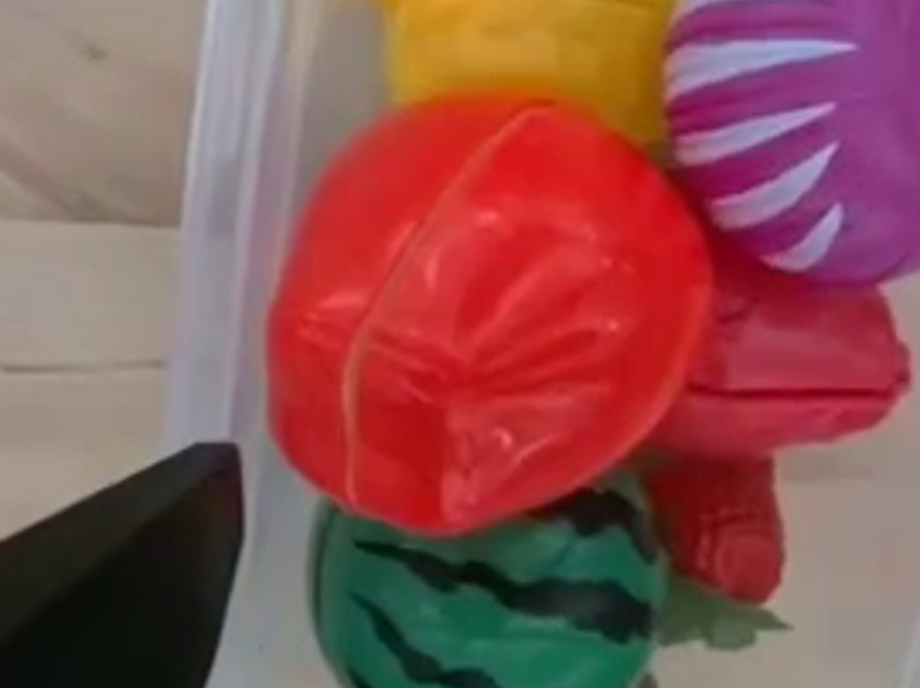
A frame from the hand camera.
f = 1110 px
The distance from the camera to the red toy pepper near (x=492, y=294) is 0.138 meters.
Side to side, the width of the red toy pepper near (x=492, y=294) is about 0.052 meters.
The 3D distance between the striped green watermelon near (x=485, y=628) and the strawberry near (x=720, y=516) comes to 0.049 meters.
